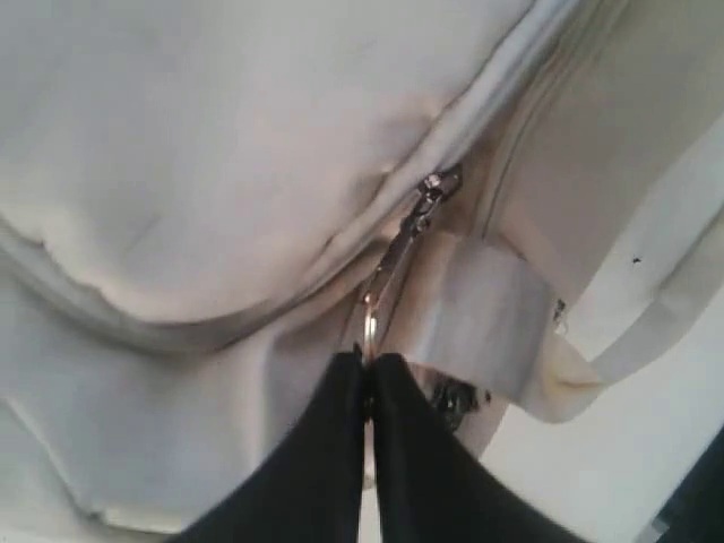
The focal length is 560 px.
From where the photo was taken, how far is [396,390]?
9.7cm

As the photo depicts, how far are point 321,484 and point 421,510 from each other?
1.3 centimetres

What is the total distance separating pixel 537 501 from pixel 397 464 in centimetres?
23.9

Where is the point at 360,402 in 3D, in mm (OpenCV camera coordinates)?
(0, 27, 96)

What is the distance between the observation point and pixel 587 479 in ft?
0.923

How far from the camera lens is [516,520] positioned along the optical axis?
0.063m

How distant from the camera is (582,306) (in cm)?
27.3

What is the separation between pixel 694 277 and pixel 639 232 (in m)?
0.033

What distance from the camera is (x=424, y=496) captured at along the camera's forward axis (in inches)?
2.68

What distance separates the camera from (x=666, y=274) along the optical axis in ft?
0.898

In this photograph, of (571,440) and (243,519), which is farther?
(571,440)

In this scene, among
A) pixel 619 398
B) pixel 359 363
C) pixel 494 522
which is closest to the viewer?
pixel 494 522

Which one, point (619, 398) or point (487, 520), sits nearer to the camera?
point (487, 520)

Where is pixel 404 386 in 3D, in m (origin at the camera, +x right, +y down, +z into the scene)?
(0.008, 0.025, 0.099)

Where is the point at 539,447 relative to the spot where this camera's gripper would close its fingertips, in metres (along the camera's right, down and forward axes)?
(0.086, 0.067, 0.155)

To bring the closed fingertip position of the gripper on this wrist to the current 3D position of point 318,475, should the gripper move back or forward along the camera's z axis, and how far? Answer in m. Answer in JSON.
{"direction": "back", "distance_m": 0.046}

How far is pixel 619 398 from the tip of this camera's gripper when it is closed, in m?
0.200

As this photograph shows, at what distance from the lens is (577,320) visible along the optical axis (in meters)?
0.272

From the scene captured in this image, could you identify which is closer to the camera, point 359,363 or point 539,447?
point 359,363

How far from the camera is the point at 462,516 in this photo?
64 millimetres

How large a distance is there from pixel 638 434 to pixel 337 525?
263 mm

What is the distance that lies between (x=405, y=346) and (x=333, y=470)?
6.7cm

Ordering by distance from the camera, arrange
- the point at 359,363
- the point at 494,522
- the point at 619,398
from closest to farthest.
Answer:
the point at 494,522 → the point at 359,363 → the point at 619,398

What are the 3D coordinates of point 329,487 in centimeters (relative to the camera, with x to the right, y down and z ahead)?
(-0.4, 3.0, 7.1)

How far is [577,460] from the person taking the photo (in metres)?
0.278
